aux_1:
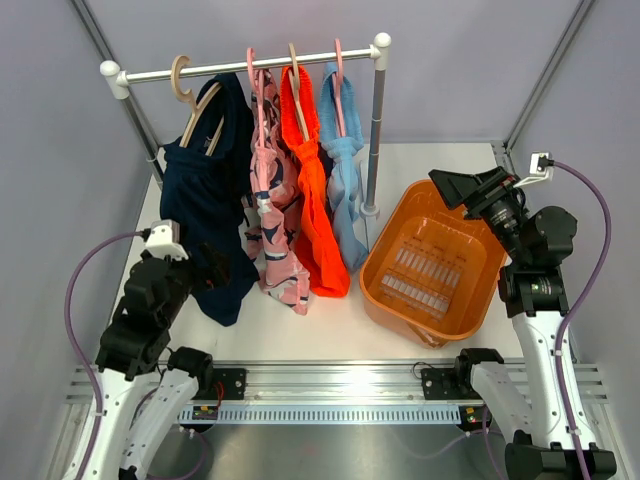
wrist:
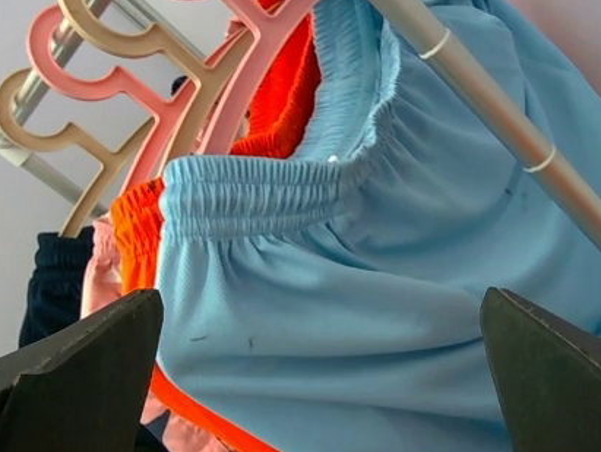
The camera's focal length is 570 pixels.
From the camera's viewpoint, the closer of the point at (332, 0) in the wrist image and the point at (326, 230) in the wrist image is the point at (326, 230) in the wrist image.
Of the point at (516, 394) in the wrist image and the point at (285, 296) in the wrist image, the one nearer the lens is the point at (516, 394) in the wrist image.
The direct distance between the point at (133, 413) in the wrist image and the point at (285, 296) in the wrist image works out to 18 centimeters.
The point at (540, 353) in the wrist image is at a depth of 11 centimeters.
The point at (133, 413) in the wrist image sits 13 centimeters from the camera.
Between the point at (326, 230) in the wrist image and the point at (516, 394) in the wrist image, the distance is 22 centimeters.
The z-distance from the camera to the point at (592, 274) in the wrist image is 48 centimeters.
